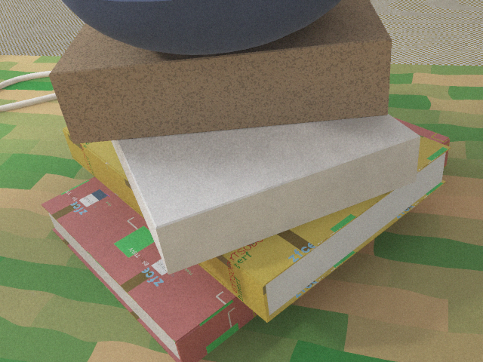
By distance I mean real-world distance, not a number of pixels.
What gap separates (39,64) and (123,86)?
42.5cm

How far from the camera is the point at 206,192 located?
0.883 feet

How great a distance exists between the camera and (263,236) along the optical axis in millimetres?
282

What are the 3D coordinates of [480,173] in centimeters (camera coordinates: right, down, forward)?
(17.8, -0.6, 39.3)

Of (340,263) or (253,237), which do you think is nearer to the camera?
(253,237)

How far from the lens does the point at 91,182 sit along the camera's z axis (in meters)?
0.397

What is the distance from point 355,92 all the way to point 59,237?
9.24 inches

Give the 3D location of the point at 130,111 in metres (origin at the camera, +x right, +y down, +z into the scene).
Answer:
(-0.065, -0.041, 0.309)

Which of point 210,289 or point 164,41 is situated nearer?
point 164,41

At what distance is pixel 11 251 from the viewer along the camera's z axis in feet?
1.256

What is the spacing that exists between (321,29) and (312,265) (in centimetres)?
13.3

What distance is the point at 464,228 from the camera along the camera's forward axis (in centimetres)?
34.9

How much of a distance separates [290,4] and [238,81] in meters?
0.068

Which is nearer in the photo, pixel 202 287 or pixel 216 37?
pixel 216 37

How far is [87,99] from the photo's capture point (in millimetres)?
305

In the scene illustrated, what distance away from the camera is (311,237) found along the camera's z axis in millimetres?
281

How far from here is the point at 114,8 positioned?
23.9cm

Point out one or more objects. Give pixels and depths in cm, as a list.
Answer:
- box (226,84): 29.8 cm
